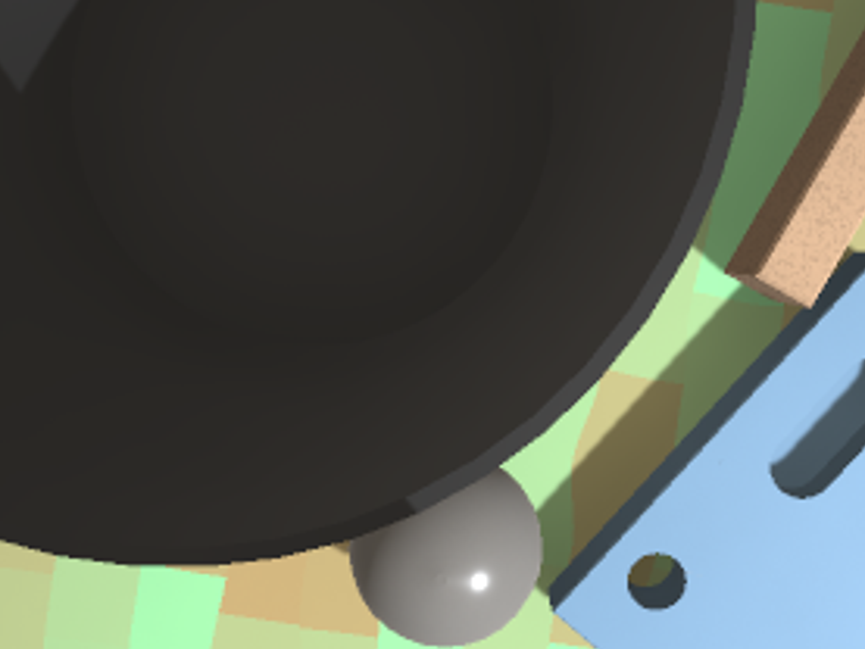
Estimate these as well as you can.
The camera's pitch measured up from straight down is 6°.
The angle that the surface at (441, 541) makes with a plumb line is 69°.
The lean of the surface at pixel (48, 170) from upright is 15°.
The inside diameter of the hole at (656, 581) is 0.5 in.
